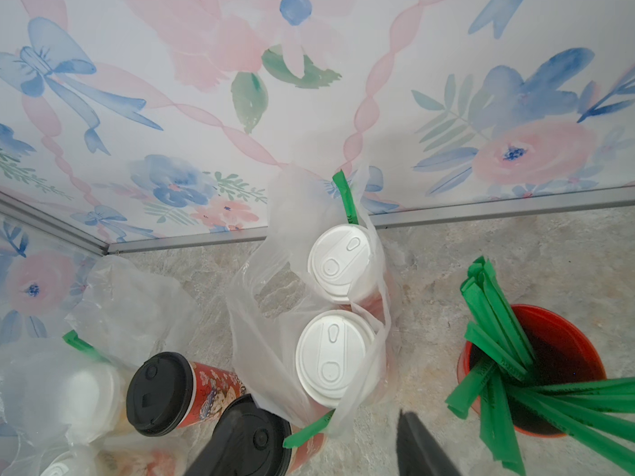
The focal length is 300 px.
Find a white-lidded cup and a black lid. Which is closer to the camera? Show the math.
White-lidded cup: at (335, 341), depth: about 30.6 cm
Black lid: at (161, 384), depth: about 35.5 cm
Depths: 30.6 < 35.5
Closer to the camera: white-lidded cup
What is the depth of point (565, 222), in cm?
43.7
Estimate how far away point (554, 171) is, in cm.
43.5
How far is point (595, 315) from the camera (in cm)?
38.6
